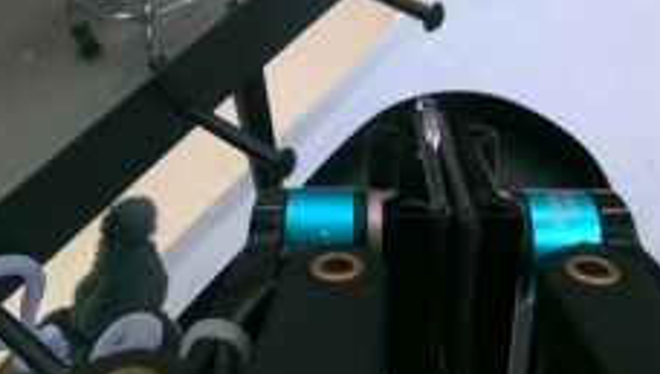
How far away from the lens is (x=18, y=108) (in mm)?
1297

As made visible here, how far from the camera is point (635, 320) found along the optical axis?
0.063m

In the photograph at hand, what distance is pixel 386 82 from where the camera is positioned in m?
0.409

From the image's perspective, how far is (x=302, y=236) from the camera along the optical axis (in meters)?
0.090

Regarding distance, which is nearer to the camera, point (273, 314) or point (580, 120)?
point (273, 314)

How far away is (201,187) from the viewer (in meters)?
0.387

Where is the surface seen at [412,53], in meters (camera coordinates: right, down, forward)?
(0.057, -0.091, 0.421)

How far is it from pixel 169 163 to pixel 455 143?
12.45 inches

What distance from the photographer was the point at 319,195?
0.093 m

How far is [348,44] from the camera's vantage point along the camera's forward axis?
17.73 inches

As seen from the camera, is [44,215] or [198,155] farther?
[198,155]

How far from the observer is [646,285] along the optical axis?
0.223 feet

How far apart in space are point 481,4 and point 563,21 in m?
0.058

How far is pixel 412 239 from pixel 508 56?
1.182ft

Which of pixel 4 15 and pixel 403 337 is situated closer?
pixel 403 337

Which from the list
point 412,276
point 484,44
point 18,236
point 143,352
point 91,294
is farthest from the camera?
point 484,44

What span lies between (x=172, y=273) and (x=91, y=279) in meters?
0.166

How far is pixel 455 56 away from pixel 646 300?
1.211 feet

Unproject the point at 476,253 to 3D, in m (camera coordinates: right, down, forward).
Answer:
(0.019, 0.009, 0.082)

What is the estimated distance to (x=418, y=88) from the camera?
15.92 inches

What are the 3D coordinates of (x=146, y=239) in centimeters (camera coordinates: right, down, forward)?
(-5.4, 1.5, 19.1)

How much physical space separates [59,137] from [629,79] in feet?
3.686

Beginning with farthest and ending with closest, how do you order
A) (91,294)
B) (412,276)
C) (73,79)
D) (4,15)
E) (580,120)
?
(4,15) > (73,79) > (580,120) > (91,294) > (412,276)
